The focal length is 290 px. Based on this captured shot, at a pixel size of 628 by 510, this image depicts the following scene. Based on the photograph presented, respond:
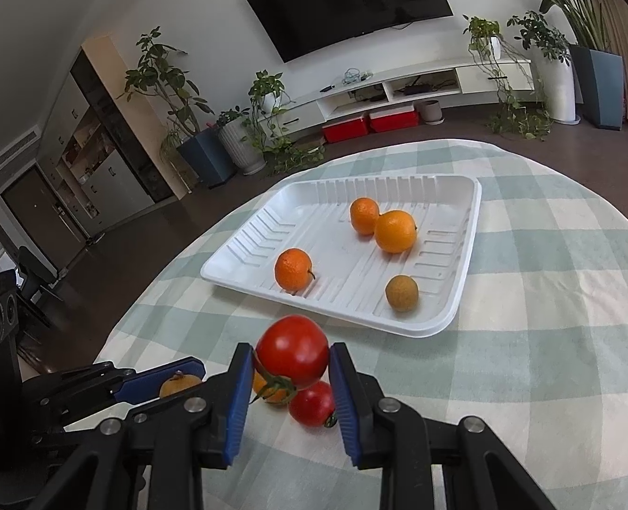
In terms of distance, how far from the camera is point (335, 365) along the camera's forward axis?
10.4cm

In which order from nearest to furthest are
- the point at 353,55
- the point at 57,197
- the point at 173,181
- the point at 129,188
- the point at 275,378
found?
the point at 275,378, the point at 353,55, the point at 173,181, the point at 129,188, the point at 57,197

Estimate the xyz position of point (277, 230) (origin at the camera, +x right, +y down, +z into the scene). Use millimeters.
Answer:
(-48, -33, 386)

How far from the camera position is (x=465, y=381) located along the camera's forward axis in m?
0.148

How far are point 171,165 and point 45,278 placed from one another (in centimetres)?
214.2

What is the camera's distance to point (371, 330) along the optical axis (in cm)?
20.9

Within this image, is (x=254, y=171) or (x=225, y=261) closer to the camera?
(x=225, y=261)

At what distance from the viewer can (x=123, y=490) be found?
0.041m

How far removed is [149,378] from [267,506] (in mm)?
111

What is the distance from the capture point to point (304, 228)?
36.4 centimetres

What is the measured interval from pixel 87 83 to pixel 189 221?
226.2 cm

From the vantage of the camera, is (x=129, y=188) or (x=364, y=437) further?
(x=129, y=188)

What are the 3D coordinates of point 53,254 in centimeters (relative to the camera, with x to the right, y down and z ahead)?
(-450.1, -12.3, 351.7)

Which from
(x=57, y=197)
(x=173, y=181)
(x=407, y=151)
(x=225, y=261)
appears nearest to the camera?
(x=225, y=261)

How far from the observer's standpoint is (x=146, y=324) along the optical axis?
0.338 meters

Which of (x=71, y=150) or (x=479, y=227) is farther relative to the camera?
(x=71, y=150)

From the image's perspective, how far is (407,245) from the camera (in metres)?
0.245

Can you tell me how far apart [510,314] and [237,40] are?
2568 millimetres

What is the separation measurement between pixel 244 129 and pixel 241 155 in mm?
234

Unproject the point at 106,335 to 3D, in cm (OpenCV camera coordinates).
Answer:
(-137.0, 51.3, 149.4)

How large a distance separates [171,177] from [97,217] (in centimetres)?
229.9

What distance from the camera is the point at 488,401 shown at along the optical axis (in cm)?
13.2

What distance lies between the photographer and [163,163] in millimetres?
2724
